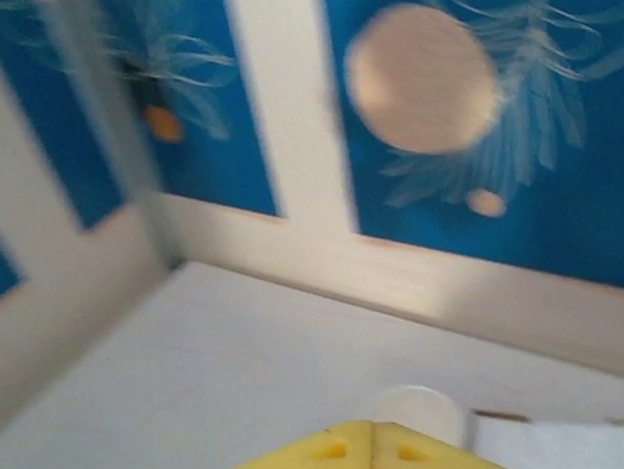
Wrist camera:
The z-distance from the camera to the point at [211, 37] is 29.5 inches.
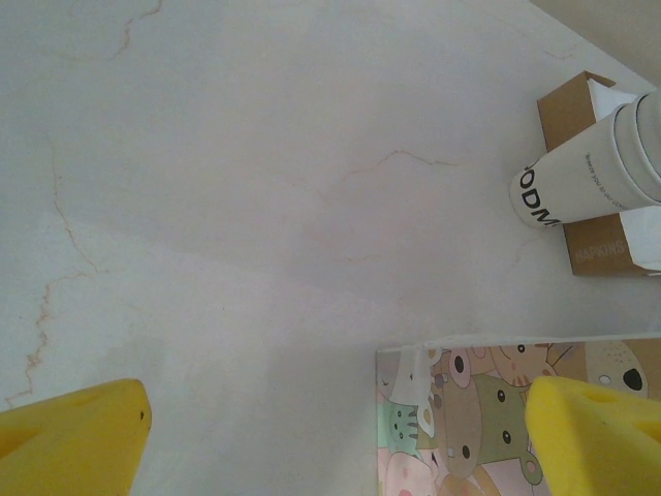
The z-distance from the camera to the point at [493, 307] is 14.1 inches.
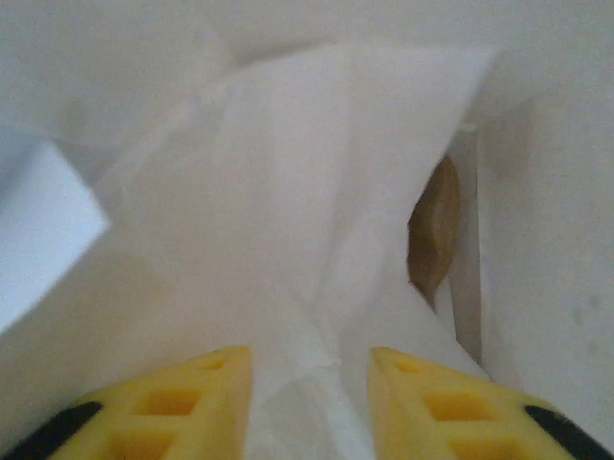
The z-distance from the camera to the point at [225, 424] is 2.8 inches.
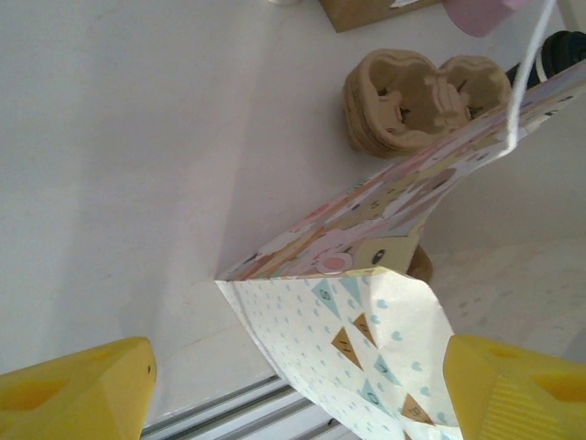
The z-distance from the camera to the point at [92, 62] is 13.0 inches.
